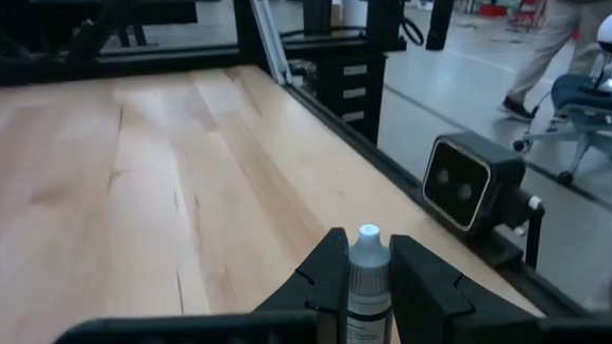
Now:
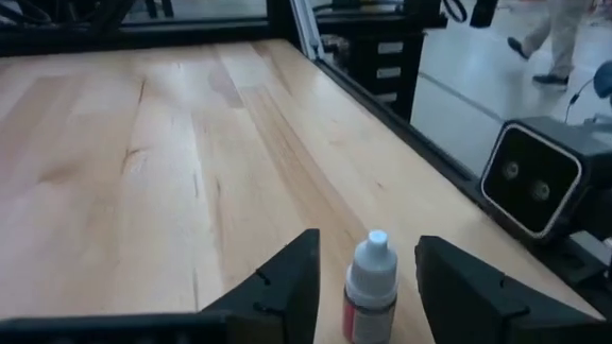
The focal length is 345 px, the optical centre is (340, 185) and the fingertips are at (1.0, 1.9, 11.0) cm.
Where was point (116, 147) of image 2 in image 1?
[101, 170]
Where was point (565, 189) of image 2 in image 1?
[481, 190]
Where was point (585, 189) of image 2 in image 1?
[496, 189]
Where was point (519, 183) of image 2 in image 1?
[449, 186]
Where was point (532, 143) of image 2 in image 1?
[456, 154]
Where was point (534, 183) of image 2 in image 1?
[461, 186]
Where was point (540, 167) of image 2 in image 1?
[463, 173]
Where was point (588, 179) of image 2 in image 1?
[495, 181]
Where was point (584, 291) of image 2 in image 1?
[505, 272]
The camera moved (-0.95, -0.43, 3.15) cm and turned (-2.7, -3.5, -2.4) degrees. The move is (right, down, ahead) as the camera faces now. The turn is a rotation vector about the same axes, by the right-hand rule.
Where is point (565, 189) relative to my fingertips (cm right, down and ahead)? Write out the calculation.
In image 1: (481, 190)
Lens distortion: small
With the camera's turn undone = (481, 190) rotated by (2.7, 3.5, 2.4) degrees = (506, 180)
Shift in x = 506 - 565 = -59 px
Pixels from centre = 506 - 340 = 166 px
Depth = (focal length * move right - pixels from centre * move ahead) / shift = (345 * (-0.95) - 166 * 3.15) / (-59) = (-327.75 - 522.9) / (-59) = -850.65 / (-59) = 14.4 cm
Right of the camera = (x - centre x) * depth / focal length = (565 - 340) * 14.4 / 345 = 9.4 cm
Down from the camera = (y - centre y) * depth / focal length = (189 - 185) * 14.4 / 345 = 0.2 cm
From the fingertips = (right, down, depth) - fingertips = (9.4, 0.2, 14.4) - (1.0, 1.9, 11.0) = (8.4, -1.7, 3.4) cm
Between the fingers? no
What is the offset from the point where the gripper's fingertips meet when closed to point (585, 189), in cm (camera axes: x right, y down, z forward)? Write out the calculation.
In image 1: (496, 189)
Lens distortion: small
With the camera's turn undone = (496, 189) rotated by (2.7, 3.5, 2.4) degrees = (522, 180)
Shift in x = 522 - 585 = -63 px
Pixels from centre = 522 - 340 = 182 px
Depth = (focal length * move right - pixels from centre * move ahead) / shift = (345 * (-0.95) - 182 * 3.15) / (-63) = (-327.75 - 573.3) / (-63) = -901.05 / (-63) = 14.3 cm
Right of the camera = (x - centre x) * depth / focal length = (585 - 340) * 14.3 / 345 = 10.2 cm
Down from the camera = (y - centre y) * depth / focal length = (189 - 185) * 14.3 / 345 = 0.2 cm
From the fingertips = (right, down, depth) - fingertips = (10.2, 0.2, 14.3) - (1.0, 1.9, 11.0) = (9.2, -1.7, 3.3) cm
Between the fingers? no
